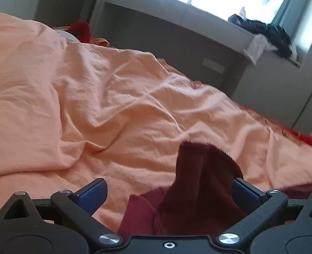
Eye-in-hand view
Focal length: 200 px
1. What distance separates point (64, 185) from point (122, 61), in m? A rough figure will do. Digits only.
0.46
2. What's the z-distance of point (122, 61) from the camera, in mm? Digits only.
582
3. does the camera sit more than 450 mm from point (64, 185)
nope
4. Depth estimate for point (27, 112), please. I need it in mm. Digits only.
247
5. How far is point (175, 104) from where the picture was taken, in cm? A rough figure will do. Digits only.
48
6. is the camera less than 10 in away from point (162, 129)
nope
